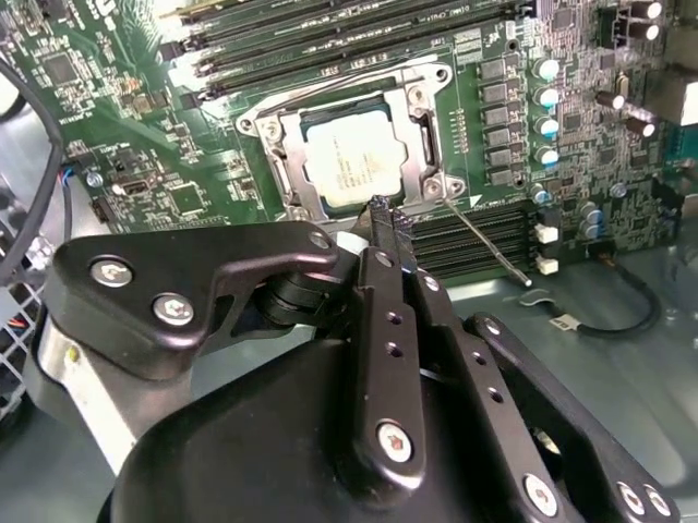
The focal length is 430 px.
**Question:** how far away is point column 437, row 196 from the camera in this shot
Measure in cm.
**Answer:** Estimated at 22.1cm.

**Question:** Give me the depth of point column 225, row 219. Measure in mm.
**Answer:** Roughly 236mm.

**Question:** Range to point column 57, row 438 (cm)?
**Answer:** It's roughly 23.4cm from the lens.

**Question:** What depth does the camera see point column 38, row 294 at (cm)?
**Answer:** Point column 38, row 294 sits about 26.0cm away.

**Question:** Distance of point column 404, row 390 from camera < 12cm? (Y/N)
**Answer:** Y

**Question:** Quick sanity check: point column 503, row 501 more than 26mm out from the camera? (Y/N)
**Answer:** Y

